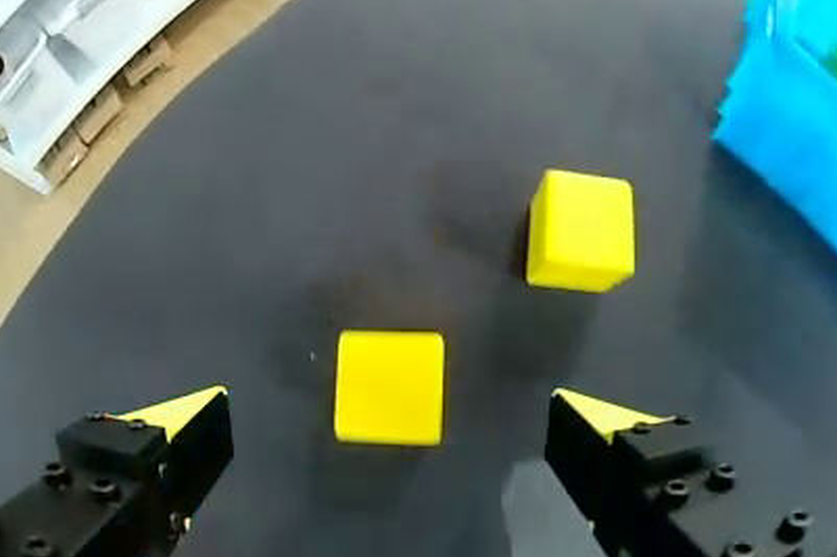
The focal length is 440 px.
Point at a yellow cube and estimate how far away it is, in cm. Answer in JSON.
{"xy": [389, 372], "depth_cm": 11.7}
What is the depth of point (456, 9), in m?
0.20
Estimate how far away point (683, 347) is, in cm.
13.6
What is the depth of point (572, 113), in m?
0.17
